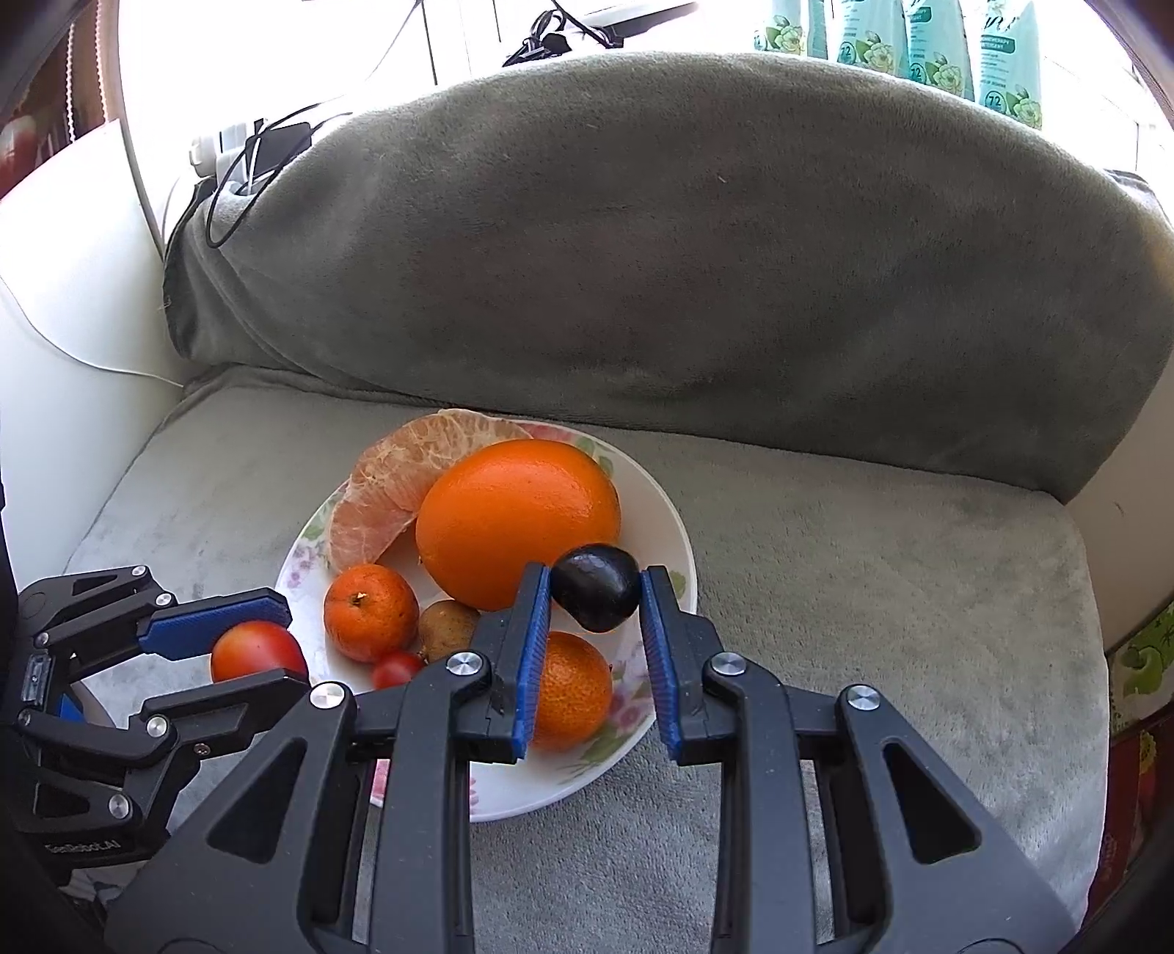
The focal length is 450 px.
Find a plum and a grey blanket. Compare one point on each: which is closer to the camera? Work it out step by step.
Plum: at (595, 595), depth ≈ 11.3 cm
Grey blanket: at (880, 587), depth ≈ 16.3 cm
Compare the depths: 11.3 < 16.3
Closer: plum
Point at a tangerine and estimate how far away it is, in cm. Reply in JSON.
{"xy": [571, 685], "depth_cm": 11.1}
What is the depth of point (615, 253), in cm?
18.2
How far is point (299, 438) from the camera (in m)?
0.291
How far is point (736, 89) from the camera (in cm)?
11.5
